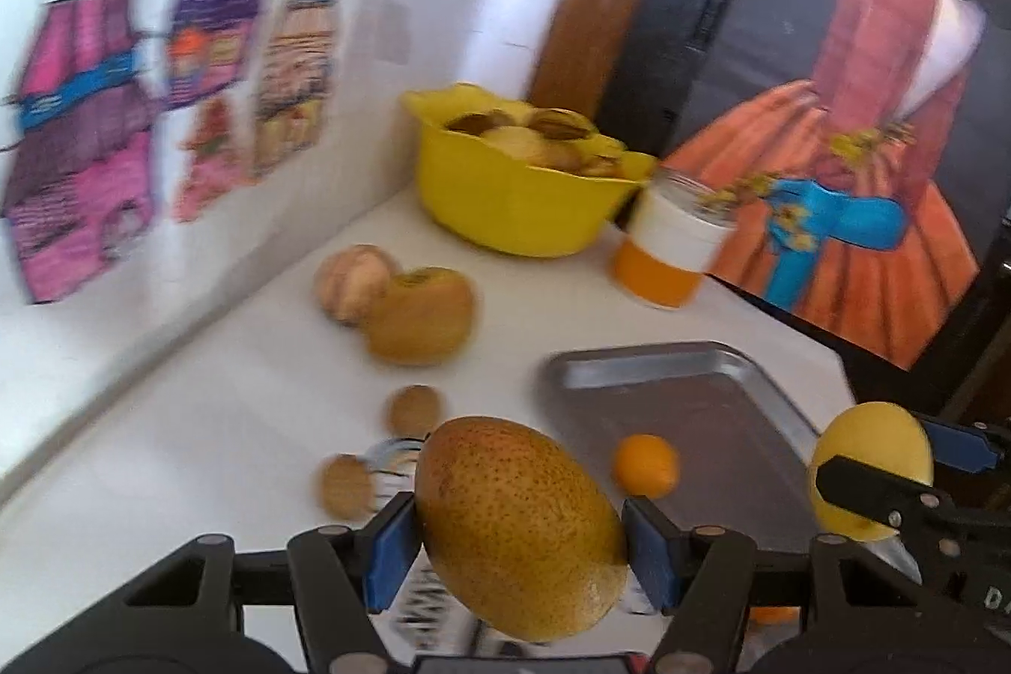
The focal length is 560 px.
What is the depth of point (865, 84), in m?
0.588
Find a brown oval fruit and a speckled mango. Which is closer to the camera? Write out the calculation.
Brown oval fruit: at (423, 320), depth: about 28.1 cm
Speckled mango: at (523, 537), depth: about 11.7 cm
Compare the depths: 11.7 < 28.1
Closer: speckled mango
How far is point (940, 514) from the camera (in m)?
0.146
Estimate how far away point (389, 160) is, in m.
0.425
